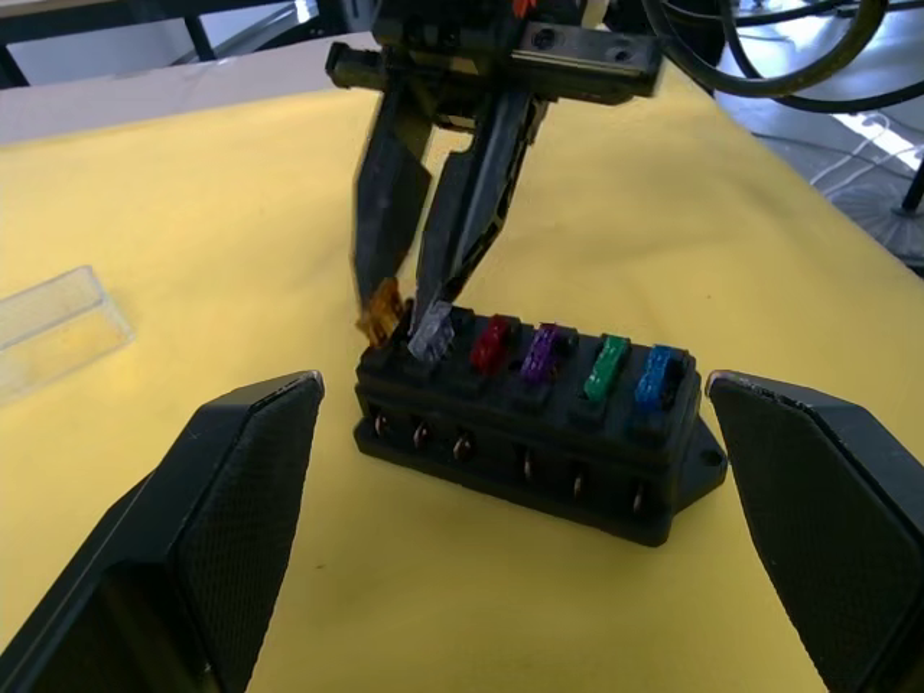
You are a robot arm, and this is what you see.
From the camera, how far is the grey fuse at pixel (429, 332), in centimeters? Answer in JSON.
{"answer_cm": 15.9}
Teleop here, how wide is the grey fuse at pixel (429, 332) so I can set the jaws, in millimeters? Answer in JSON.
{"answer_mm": 10}
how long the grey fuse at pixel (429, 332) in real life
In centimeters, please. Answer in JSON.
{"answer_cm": 1.8}
